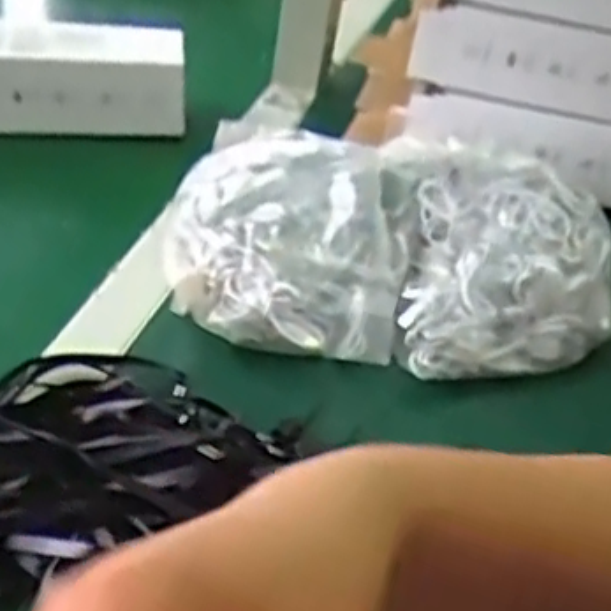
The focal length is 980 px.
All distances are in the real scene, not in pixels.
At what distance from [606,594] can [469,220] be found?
36.7 centimetres

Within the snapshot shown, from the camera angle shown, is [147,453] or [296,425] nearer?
[147,453]

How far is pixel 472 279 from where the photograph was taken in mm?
608

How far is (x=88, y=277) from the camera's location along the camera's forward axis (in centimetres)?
64.7

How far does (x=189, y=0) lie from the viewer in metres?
1.06

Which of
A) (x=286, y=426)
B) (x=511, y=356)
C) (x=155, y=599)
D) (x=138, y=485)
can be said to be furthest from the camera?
(x=511, y=356)

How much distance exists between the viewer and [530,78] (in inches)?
28.85

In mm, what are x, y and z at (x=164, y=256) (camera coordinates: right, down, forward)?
(-90, -31, 621)

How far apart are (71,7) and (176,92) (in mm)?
454

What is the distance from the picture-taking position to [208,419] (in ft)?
1.75

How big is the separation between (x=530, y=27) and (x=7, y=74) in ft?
1.25

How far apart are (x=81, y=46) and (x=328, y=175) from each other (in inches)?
10.23

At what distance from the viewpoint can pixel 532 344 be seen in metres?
0.60

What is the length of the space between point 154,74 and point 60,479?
352 millimetres

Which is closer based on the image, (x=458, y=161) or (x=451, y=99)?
(x=458, y=161)

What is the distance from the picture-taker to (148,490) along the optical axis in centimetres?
47.1

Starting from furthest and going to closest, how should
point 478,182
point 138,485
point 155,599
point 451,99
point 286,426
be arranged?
point 451,99 > point 478,182 > point 286,426 > point 138,485 > point 155,599

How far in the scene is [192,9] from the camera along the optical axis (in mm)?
1069

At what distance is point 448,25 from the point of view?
74.5cm

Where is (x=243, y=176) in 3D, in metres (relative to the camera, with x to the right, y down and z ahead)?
(-0.040, -0.083, 0.638)

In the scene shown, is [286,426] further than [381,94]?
No

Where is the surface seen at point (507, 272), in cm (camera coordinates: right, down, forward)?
(12.5, -2.1, 61.7)

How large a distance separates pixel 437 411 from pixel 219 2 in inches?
25.35
